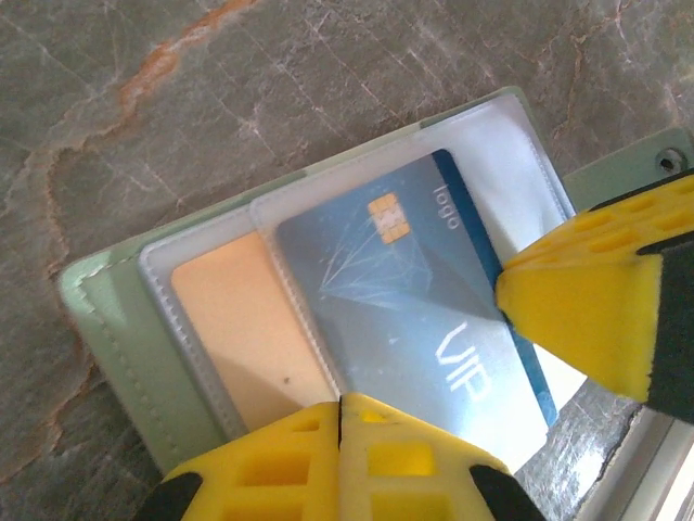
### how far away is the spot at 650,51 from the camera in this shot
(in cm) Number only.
23.2

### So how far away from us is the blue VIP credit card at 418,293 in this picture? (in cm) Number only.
10.6

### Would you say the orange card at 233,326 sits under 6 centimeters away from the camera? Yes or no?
no

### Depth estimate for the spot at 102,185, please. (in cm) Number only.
9.1

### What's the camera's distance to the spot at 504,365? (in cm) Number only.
11.5

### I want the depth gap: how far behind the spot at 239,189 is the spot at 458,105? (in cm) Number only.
4.4

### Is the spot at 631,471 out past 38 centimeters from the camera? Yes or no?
no

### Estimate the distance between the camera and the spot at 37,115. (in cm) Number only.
8.7

